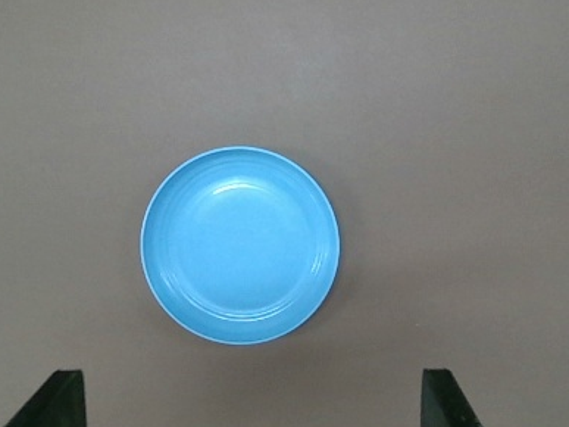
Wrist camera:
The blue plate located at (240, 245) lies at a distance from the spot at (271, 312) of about 75 mm.
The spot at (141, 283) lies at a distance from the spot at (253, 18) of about 297 mm.
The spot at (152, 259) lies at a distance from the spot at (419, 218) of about 274 mm.
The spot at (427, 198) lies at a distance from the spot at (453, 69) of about 133 mm.
